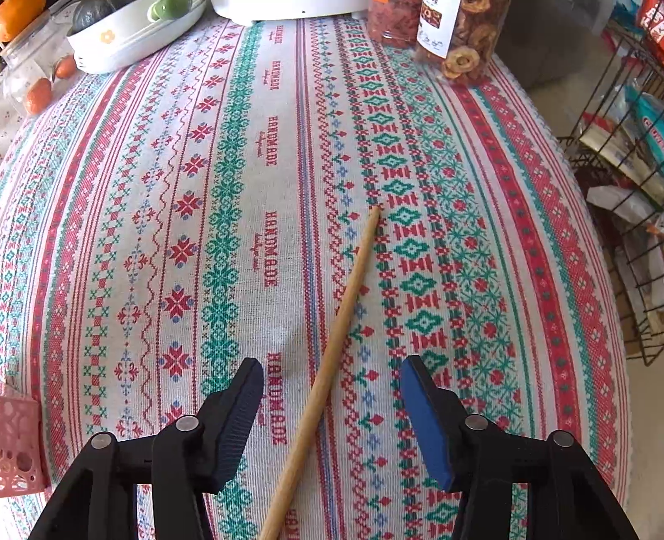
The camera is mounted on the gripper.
The depth of point <271, 277> is 5.6 in.
Point <582, 271> appears at a camera distance of 5.2 in.
Point <475, 242> lies at roughly 5.6 in from the camera.
The straight-line distance between point <475, 242> and point <271, 277> is 4.0 in.
The photo places point <505, 258> at a depth of 5.5 in.
For point <115, 320> versus point <557, 416>, the deeper object is point <115, 320>.
In this image, the depth of point <182, 387> is roughly 4.9 in.
